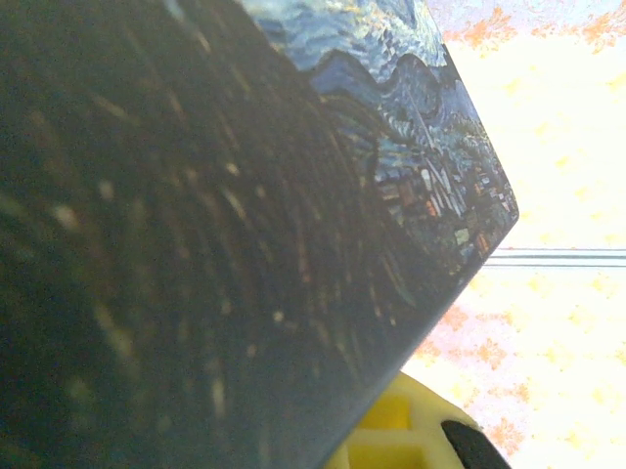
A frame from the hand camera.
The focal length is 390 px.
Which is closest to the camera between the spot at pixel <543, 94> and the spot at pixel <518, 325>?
the spot at pixel <543, 94>
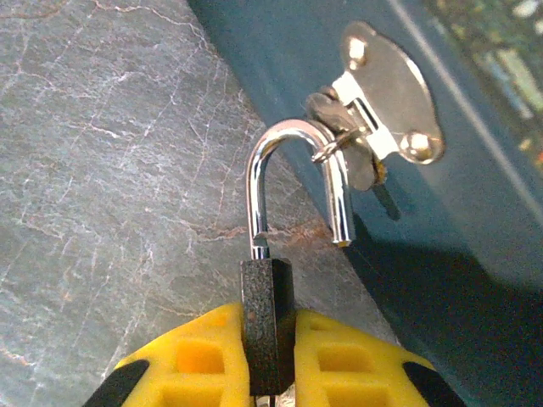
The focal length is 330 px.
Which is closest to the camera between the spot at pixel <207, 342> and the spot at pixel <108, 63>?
the spot at pixel <207, 342>
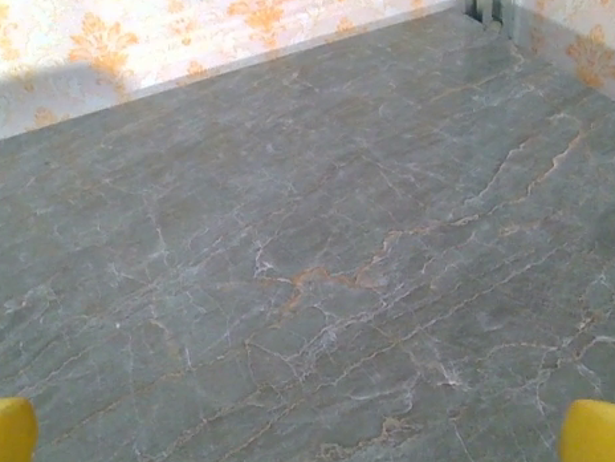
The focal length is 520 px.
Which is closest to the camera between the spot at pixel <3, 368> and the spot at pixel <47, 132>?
the spot at pixel <3, 368>
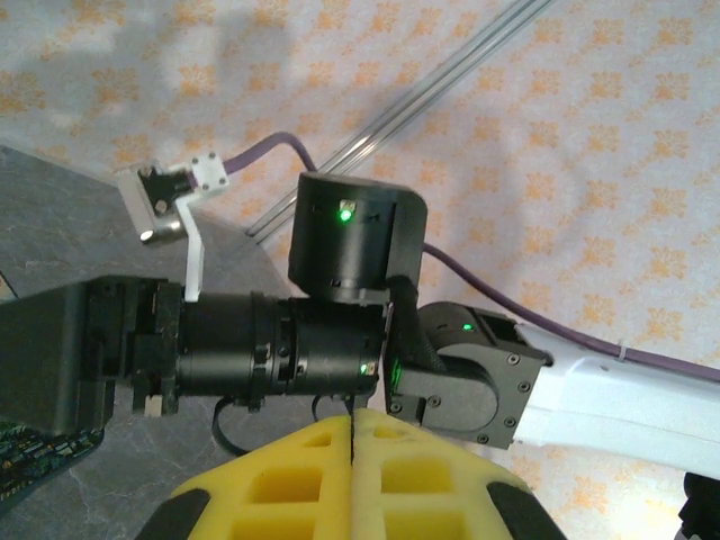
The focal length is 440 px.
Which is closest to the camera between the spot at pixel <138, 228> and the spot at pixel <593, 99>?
the spot at pixel <138, 228>
